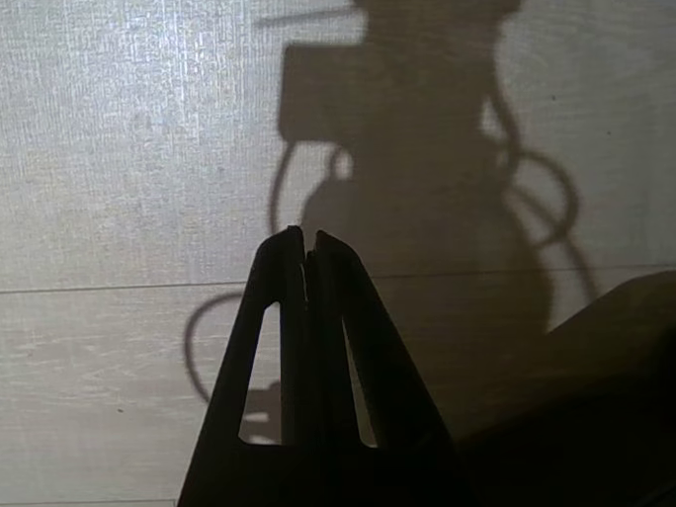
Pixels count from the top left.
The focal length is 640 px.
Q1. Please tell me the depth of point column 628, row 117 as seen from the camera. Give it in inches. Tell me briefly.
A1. About 17.6 inches.

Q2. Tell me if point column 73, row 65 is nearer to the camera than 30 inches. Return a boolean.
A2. true

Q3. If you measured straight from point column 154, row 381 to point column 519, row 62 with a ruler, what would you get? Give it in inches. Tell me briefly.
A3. About 13.2 inches, straight-line.

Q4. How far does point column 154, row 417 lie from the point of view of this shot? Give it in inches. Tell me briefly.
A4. Depth: 19.2 inches.

